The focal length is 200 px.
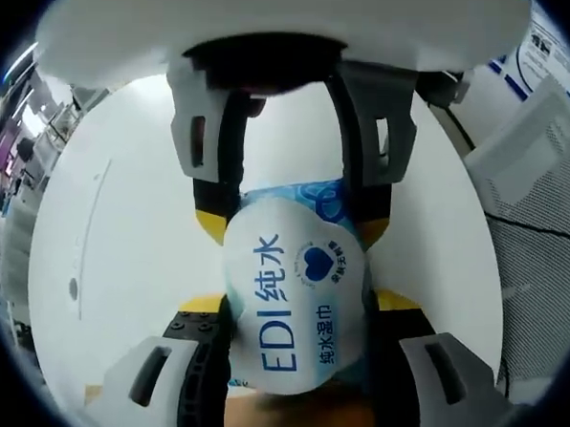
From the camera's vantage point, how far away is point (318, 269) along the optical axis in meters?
0.093

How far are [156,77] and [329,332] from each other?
2.239 feet

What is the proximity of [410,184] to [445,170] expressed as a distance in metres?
0.063

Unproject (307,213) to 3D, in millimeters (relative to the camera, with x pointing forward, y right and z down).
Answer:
(106, 12, 0)

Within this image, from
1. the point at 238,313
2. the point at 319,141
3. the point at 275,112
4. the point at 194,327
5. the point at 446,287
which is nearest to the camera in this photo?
the point at 194,327

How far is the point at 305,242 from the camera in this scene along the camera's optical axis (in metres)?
0.099

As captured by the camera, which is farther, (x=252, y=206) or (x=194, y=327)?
(x=252, y=206)

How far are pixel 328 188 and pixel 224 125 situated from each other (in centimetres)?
6.9

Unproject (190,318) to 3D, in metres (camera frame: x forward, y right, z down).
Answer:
(0.075, -0.042, 0.047)

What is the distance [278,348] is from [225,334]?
0.087 ft

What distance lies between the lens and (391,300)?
86 millimetres

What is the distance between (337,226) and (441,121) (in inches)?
67.99

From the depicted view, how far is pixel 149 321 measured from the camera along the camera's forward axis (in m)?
0.150

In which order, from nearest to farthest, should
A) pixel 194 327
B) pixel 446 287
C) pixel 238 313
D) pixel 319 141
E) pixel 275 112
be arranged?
pixel 194 327, pixel 238 313, pixel 446 287, pixel 319 141, pixel 275 112

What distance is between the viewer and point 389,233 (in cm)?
16.2

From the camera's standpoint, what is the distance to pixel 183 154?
0.085 m

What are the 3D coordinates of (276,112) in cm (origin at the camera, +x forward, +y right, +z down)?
(24.1, -1.2, -13.2)

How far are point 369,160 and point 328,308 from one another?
0.069 meters

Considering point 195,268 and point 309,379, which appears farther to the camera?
point 195,268

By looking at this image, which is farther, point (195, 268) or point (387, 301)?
point (195, 268)

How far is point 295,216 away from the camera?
0.106 meters

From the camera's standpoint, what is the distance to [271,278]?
3.76 inches

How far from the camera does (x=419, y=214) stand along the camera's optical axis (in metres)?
0.165
